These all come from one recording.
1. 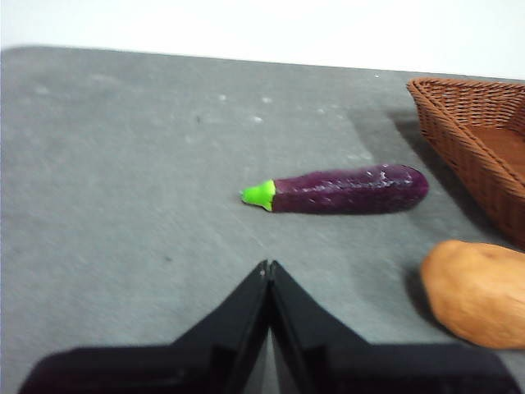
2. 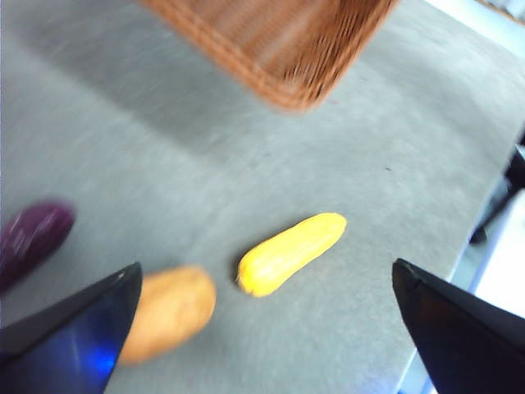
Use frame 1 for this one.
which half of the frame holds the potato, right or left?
Right.
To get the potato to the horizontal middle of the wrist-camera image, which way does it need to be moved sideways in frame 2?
Right.
